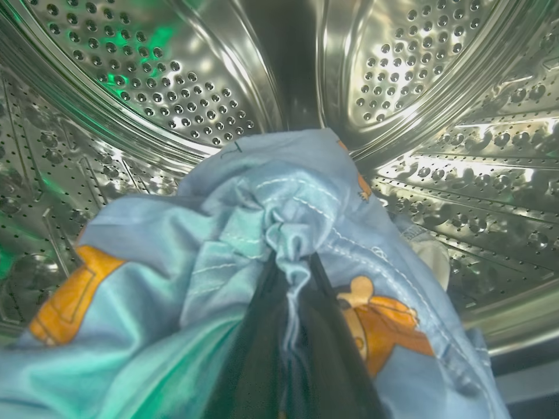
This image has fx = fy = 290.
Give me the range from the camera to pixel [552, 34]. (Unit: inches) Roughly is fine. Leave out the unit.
9
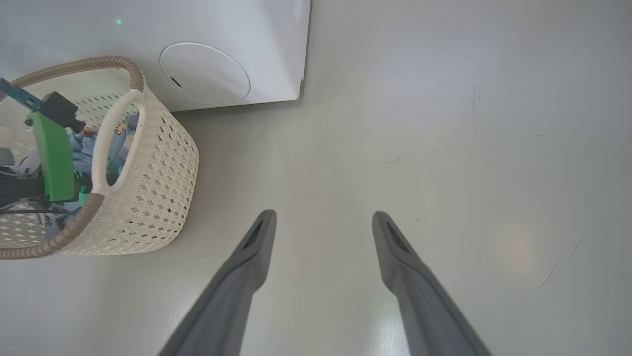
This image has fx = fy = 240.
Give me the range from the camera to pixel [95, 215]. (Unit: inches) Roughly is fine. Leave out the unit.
8
